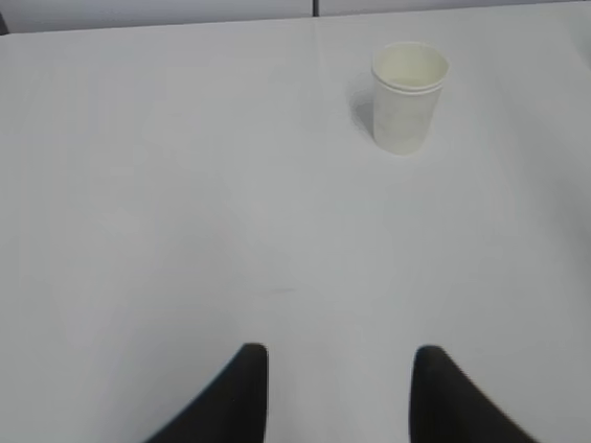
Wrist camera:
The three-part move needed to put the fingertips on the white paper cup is 59mm right, 27mm up and 360mm forward.
